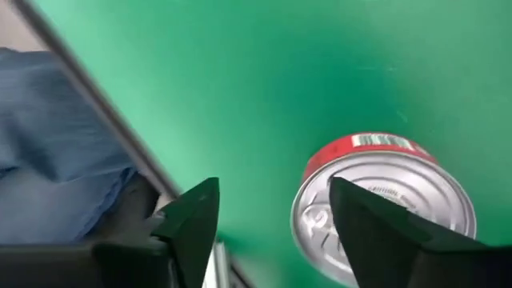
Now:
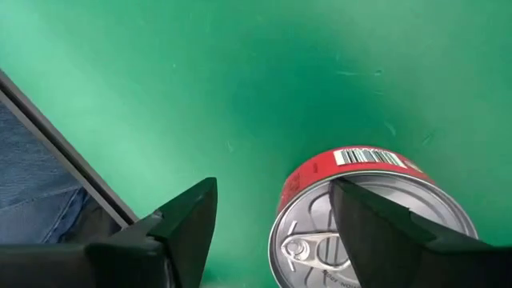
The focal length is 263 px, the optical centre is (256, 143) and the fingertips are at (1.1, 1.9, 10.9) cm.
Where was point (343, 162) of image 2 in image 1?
[359, 144]
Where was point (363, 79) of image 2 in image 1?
[379, 74]
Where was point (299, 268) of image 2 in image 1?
[317, 234]
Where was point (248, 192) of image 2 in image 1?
[277, 167]
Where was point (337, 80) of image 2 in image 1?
[356, 75]
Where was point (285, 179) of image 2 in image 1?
[309, 157]
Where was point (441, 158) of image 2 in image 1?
[447, 145]
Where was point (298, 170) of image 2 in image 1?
[320, 150]
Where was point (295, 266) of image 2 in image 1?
[314, 231]
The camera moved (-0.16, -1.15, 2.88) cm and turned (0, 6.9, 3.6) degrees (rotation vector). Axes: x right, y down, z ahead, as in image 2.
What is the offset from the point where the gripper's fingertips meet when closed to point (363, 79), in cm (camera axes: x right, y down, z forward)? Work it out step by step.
Same point in image 1: (379, 74)
Lens distortion: small
Without the rotation = (379, 74) rotated by (0, -6.9, -3.6) degrees = (338, 71)
Parallax in x = 338 − 363 = -25 px
Pixels from centre = 338 − 256 = 82 px
Depth = (focal length × move right − pixels from centre × move ahead) / parallax = (263 × (-0.16) − 82 × 2.88) / (-25) = (-42.08 − 236.16) / (-25) = -278.24 / (-25) = 11.1 cm
Right of the camera = (x − centre x) × depth / focal length = (363 − 256) × 11.1 / 263 = 4.5 cm
Down from the camera = (y − centre y) × depth / focal length = (79 − 143) × 11.1 / 263 = -2.7 cm
From the fingertips = (right, down, depth) − fingertips = (4.5, -2.7, 11.1) − (1.1, 1.9, 10.9) = (3.4, -4.6, 0.2) cm
Is that point where the fingertips would close? no
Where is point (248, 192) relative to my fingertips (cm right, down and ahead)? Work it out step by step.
Same point in image 1: (277, 167)
Lens distortion: small
Without the rotation = (277, 167) rotated by (0, -6.9, -3.6) degrees = (247, 167)
Parallax in y = 167 − 192 = -25 px
Pixels from centre = 167 − 143 = 24 px
Depth = (focal length × move down − pixels from centre × move ahead) / parallax = (263 × (-1.15) − 24 × 2.88) / (-25) = (-302.45 − 69.12) / (-25) = -371.57 / (-25) = 14.9 cm
Right of the camera = (x − centre x) × depth / focal length = (248 − 256) × 14.9 / 263 = -0.5 cm
Down from the camera = (y − centre y) × depth / focal length = (192 − 143) × 14.9 / 263 = 2.8 cm
From the fingertips = (right, down, depth) − fingertips = (-0.5, 2.8, 14.9) − (1.1, 1.9, 10.9) = (-1.6, 0.9, 4.0) cm
Is that point where the fingertips would close? no
